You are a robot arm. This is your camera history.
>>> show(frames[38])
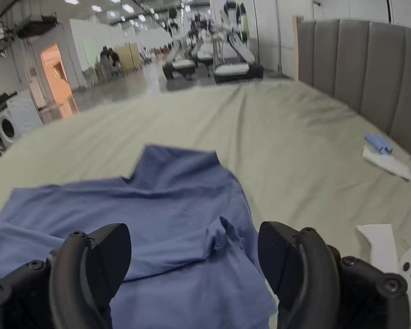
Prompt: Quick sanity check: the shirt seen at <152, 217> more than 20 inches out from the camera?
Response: No

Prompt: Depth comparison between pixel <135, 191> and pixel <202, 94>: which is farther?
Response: Pixel <202, 94>

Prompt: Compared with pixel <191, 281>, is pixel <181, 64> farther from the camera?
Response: Yes

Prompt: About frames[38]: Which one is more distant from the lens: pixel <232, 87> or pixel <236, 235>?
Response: Pixel <232, 87>

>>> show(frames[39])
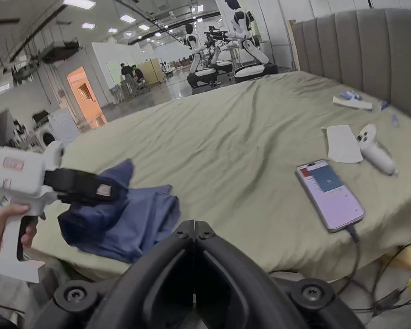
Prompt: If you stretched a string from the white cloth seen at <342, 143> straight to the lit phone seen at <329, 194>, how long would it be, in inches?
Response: 6.3 inches

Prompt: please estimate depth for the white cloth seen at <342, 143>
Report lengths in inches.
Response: 12.4 inches

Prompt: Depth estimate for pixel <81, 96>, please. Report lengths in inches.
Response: 239.1 inches

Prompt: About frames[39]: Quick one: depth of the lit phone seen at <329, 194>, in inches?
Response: 9.6 inches

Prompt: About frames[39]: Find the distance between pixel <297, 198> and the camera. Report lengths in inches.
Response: 10.5 inches

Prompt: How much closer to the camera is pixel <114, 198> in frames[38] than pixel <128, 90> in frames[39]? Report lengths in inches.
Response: 247.7 inches

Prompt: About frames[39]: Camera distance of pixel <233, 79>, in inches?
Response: 146.1 inches

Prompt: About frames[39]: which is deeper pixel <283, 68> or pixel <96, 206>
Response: Pixel <283, 68>

